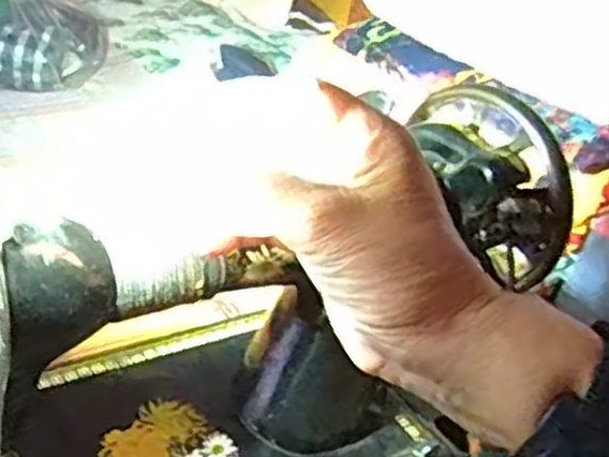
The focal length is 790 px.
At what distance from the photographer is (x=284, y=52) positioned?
4.887ft

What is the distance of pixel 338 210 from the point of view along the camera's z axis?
29.7 cm

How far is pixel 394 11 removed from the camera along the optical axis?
1.192m

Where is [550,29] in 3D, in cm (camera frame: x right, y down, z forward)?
(28.3, -23.8, 99.7)

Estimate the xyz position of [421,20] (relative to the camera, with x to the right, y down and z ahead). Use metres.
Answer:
(0.160, -0.297, 1.162)

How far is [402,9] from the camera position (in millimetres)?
1180

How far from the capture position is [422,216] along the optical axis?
308mm

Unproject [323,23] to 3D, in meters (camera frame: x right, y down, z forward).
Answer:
(0.032, -0.431, 1.669)

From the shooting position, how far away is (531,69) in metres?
1.042

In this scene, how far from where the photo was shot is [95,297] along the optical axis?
0.353 meters

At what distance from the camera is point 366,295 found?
30.0 centimetres

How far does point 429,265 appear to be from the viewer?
30.3cm

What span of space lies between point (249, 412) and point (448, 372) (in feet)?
0.792

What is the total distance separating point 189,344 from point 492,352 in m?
0.313

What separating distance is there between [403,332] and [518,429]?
2.02 inches
